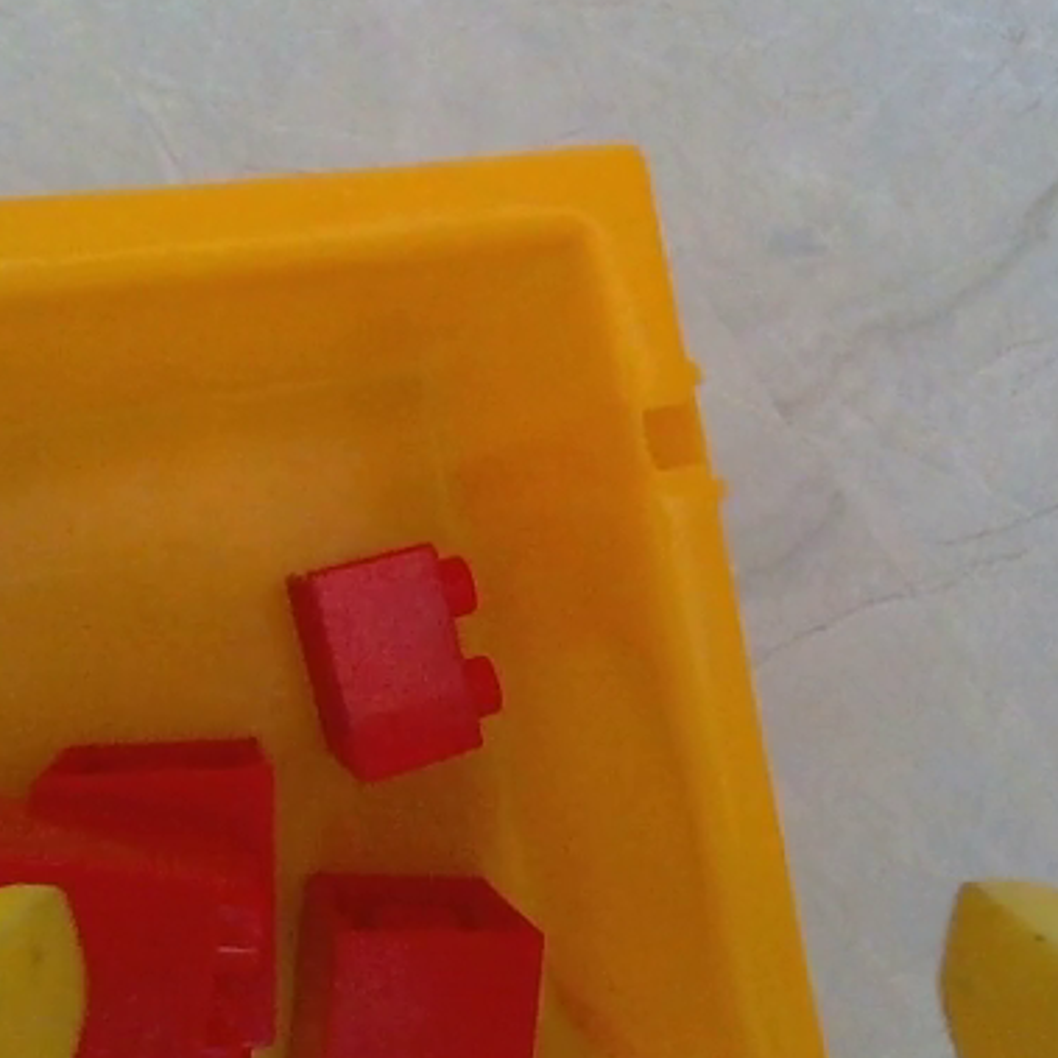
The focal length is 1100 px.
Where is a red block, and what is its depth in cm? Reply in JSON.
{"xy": [395, 685], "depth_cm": 16.8}
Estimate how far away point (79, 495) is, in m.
0.175
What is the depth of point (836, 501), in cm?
22.2
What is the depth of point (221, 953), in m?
0.120
